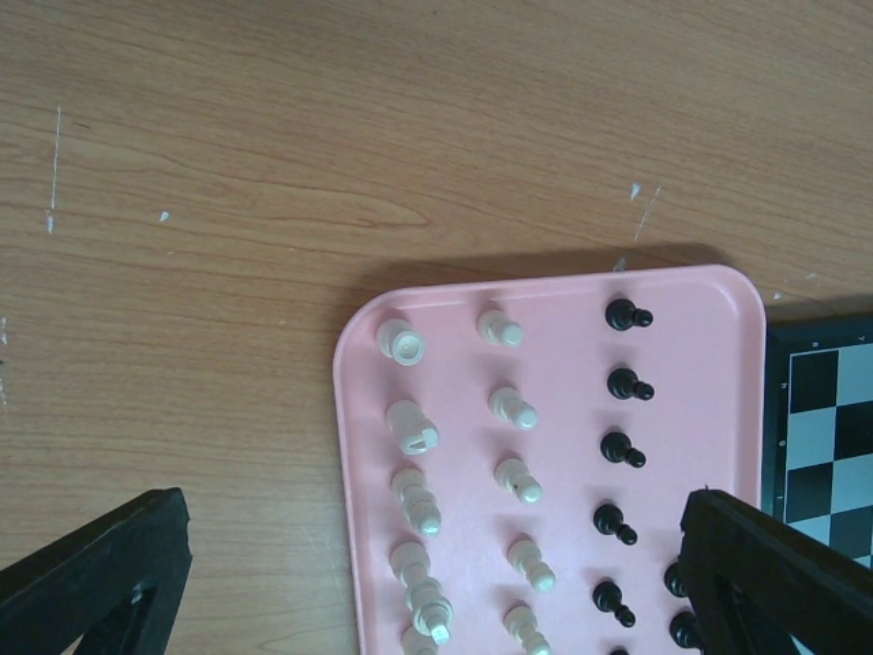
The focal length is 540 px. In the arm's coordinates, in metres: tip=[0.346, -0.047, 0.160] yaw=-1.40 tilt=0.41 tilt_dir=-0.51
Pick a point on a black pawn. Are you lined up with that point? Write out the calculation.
Black pawn: at (607, 517)
Where the gripper would land: (347, 373)
Error right in the picture ~ 0.130 m
Error up in the picture ~ -0.082 m
Picture right, in the arm's axes = (cos(yaw), sin(yaw)) = (cos(-1.40), sin(-1.40)) = (0.170, -0.985)
Picture up, in the arm's axes = (-sin(yaw), cos(yaw)) = (0.985, 0.170)
Move = error right * picture right + error up * picture up = 0.130 * (0.170, -0.985) + (-0.082) * (0.985, 0.170) = (-0.059, -0.142) m
Goal = tip + move = (0.346, -0.047) + (-0.059, -0.142) = (0.287, -0.189) m
Length of the move = sqrt((-0.059)**2 + (-0.142)**2) = 0.154 m
Lined up (within 0.02 m)? 0.154 >= 0.02, so no
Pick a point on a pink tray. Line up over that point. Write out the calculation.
Pink tray: at (699, 354)
Where the gripper would land: (347, 373)
Error right in the picture ~ 0.183 m
Error up in the picture ~ 0.000 m
Picture right, in the arm's axes = (cos(yaw), sin(yaw)) = (cos(-1.40), sin(-1.40)) = (0.170, -0.985)
Picture up, in the arm's axes = (-sin(yaw), cos(yaw)) = (0.985, 0.170)
Move = error right * picture right + error up * picture up = 0.183 * (0.170, -0.985) + 0.000 * (0.985, 0.170) = (0.031, -0.180) m
Goal = tip + move = (0.346, -0.047) + (0.031, -0.180) = (0.377, -0.227) m
Length of the move = sqrt(0.031**2 + (-0.180)**2) = 0.183 m
Lined up to begin with (within 0.02 m)? 0.183 >= 0.02, so no
